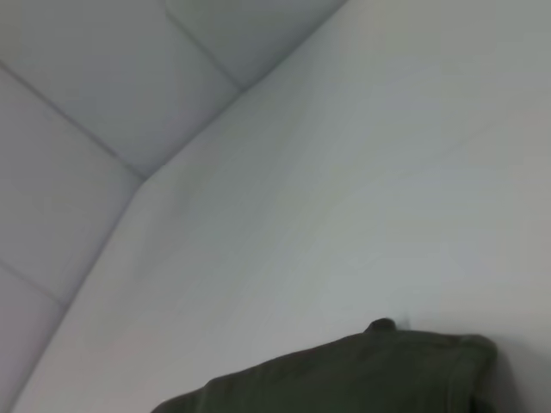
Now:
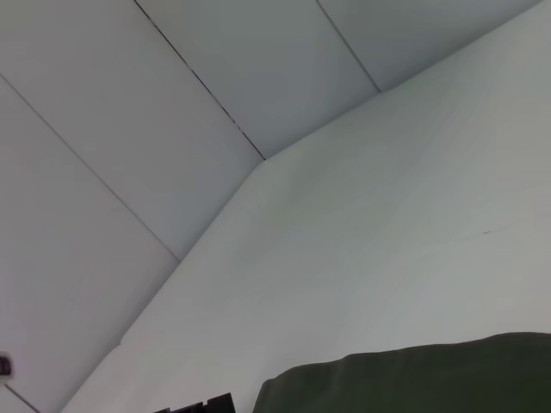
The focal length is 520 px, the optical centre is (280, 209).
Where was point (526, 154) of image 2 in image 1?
[378, 126]
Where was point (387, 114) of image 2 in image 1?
[254, 112]
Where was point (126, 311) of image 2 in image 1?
[18, 375]
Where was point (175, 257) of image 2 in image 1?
[61, 305]
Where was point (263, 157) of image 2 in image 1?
[144, 177]
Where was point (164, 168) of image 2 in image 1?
[31, 210]
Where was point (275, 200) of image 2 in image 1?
[159, 219]
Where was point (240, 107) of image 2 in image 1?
[106, 130]
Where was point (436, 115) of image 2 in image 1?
[297, 104]
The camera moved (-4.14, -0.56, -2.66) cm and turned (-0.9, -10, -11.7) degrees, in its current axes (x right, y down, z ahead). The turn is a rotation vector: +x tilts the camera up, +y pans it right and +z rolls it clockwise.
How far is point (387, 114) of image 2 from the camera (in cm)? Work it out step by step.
Same point in image 1: (254, 112)
Lens distortion: small
Corrected for the turn = (254, 112) rotated by (0.9, 10, 11.7) degrees = (366, 109)
Parallax in x = 366 - 387 = -21 px
Pixels from centre = 366 - 280 = 86 px
Depth = (focal length * move right - pixels from centre * move ahead) / parallax = (520 * (-4.14) - 86 * (-2.66)) / (-21) = (-2152.8 - (-228.76)) / (-21) = -1924.04 / (-21) = 91.6 cm
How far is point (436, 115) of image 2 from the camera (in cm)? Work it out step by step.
Same point in image 1: (297, 104)
Lens distortion: small
Corrected for the turn = (297, 104) rotated by (0.9, 10, 11.7) degrees = (412, 108)
Parallax in x = 412 - 436 = -24 px
Pixels from centre = 412 - 280 = 132 px
Depth = (focal length * move right - pixels from centre * move ahead) / parallax = (520 * (-4.14) - 132 * (-2.66)) / (-24) = (-2152.8 - (-351.12)) / (-24) = -1801.68 / (-24) = 75.1 cm
